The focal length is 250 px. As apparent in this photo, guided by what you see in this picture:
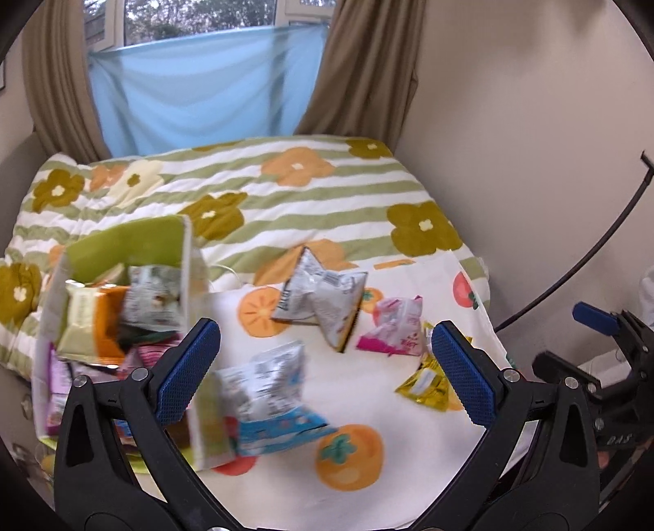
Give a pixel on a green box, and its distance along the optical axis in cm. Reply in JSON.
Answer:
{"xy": [122, 244], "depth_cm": 32.2}

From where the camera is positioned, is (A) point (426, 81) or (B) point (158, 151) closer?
(A) point (426, 81)

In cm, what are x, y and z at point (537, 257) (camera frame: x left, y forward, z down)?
(-70.5, 63.0, 1.9)

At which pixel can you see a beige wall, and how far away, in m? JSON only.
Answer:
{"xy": [531, 163], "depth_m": 0.595}

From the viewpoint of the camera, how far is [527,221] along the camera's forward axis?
2.172 ft

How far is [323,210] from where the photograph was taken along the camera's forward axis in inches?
36.15

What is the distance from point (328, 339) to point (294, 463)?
8.05 inches

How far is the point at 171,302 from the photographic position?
1.045ft

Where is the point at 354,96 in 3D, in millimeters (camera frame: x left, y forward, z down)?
(-146, 1180, -851)

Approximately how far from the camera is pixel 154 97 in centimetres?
93.6

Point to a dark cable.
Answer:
(593, 253)

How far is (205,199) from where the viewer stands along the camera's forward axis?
893 millimetres

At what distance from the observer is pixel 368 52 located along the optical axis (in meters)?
0.985

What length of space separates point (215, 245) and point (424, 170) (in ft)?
3.403

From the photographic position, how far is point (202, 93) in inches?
41.49

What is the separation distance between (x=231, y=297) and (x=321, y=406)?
0.240 metres

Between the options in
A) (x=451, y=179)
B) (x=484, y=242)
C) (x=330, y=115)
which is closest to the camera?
(x=484, y=242)

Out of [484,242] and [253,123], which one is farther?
[253,123]

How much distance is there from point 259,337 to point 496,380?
365 millimetres

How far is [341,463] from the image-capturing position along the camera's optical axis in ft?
0.815

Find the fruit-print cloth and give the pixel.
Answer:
(368, 468)
